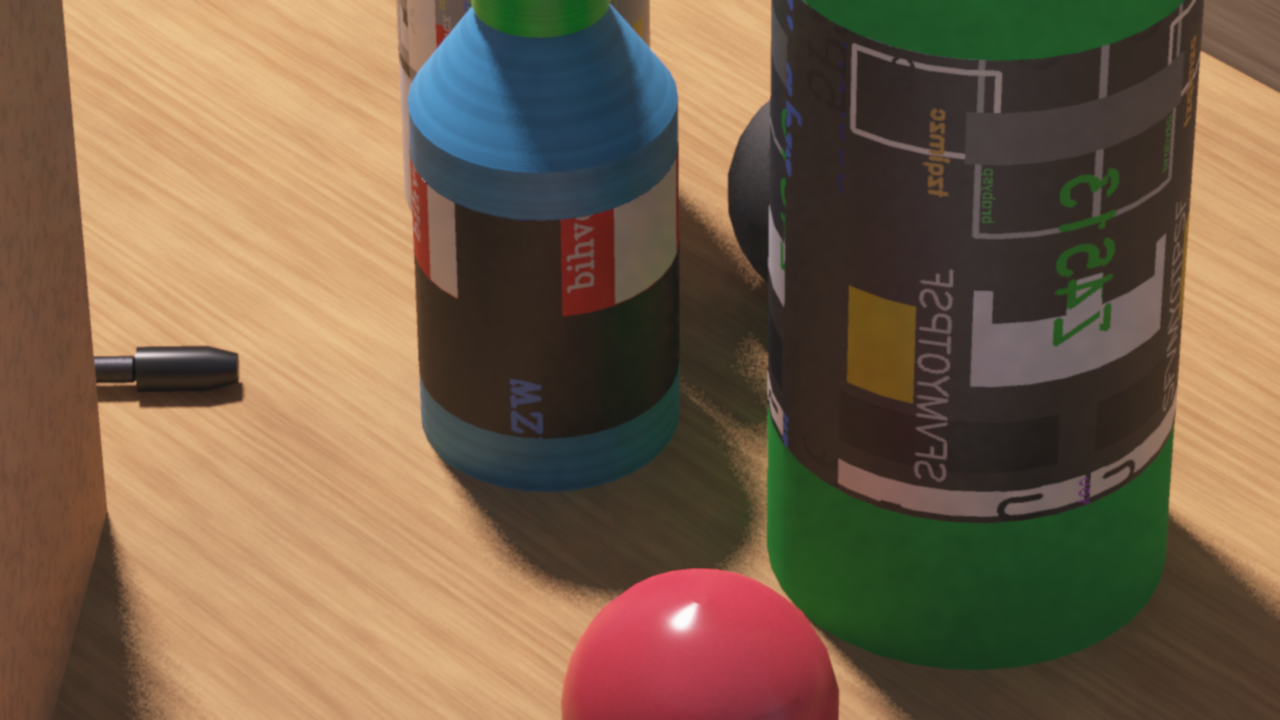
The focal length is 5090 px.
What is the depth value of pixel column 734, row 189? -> I'd estimate 46.3 inches.
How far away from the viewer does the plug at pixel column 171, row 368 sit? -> Depth: 45.8 inches.
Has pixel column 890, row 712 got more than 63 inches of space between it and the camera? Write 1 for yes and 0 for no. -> 0
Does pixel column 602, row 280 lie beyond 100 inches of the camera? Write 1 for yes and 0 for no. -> 0
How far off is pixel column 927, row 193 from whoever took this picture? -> 40.1 inches or so.
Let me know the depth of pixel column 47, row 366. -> That's 41.6 inches.
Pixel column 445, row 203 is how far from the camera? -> Somewhere near 43.5 inches.
